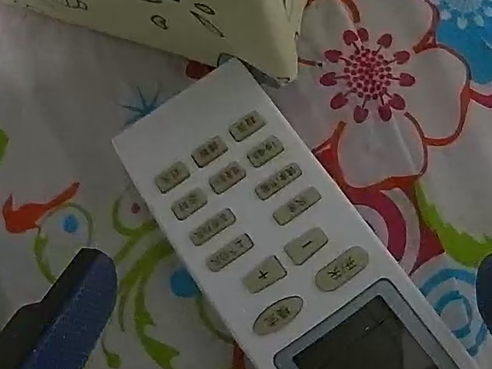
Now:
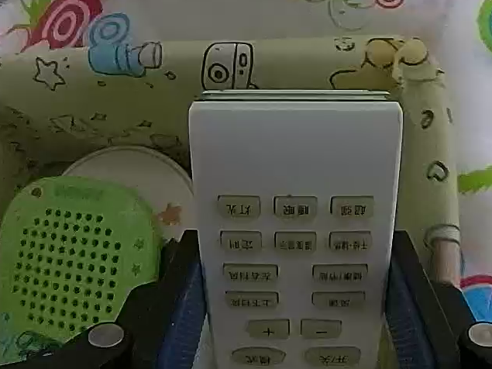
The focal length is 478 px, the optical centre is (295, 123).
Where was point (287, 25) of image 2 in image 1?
out of view
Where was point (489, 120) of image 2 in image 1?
out of view
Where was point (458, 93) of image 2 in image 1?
out of view
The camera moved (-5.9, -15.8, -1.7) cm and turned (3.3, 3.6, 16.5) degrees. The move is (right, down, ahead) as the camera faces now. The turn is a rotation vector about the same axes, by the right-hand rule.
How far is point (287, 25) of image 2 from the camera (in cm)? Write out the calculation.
In image 1: out of view, so can't triangulate
Estimated depth: about 26.6 cm
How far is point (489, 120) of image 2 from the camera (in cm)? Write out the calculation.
In image 1: out of view, so can't triangulate
Estimated depth: about 23.3 cm
